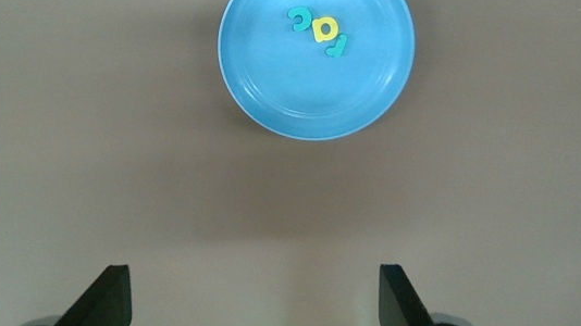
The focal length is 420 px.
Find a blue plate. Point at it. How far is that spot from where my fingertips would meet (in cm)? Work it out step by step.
Where the fingertips would meet: pixel (256, 273), depth ≈ 16.4 cm
Blue plate: pixel (317, 36), depth ≈ 43.0 cm
Forward = object depth - fingertip depth = 43.0 - 16.4 = 26.6 cm
Right of the fingertips ≈ 4.5 cm
Down from the fingertips ≈ -14.2 cm
Total distance = sqrt(forward^2 + right^2 + down^2) = sqrt(26.6^2 + 4.5^2 + (-14.2)^2) = 30.5 cm
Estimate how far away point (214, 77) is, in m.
0.460
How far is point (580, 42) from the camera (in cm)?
44.3
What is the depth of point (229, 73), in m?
0.437
